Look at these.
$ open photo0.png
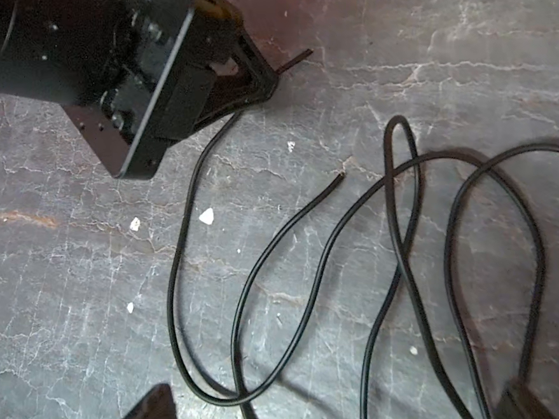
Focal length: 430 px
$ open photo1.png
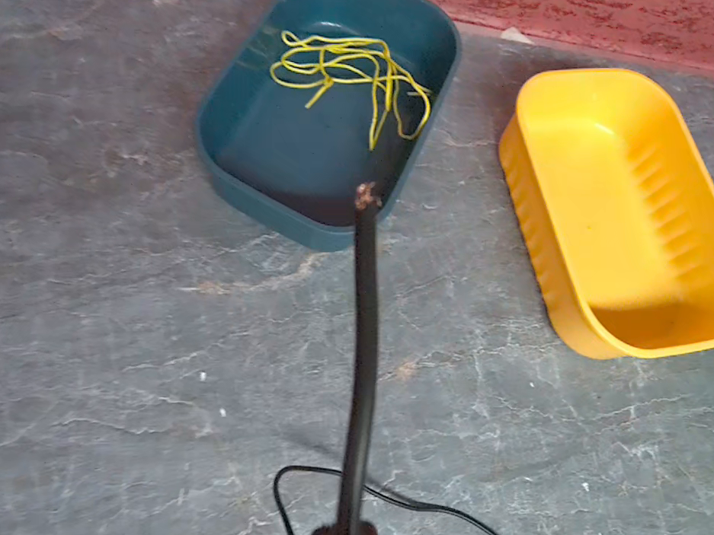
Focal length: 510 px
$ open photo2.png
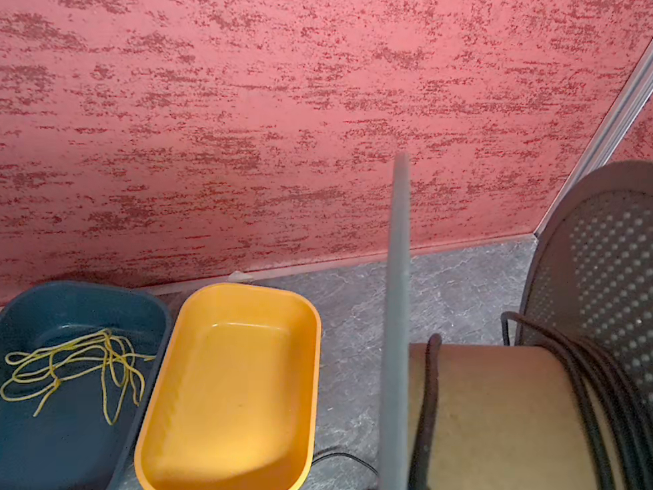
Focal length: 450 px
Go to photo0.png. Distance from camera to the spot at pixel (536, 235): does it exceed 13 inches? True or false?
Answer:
false
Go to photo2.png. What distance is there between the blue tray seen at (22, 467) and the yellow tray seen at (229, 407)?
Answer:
About 7.6 inches apart.
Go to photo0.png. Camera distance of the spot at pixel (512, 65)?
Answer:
7.5 inches or so.
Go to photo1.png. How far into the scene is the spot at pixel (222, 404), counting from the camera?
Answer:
14.9 inches from the camera.
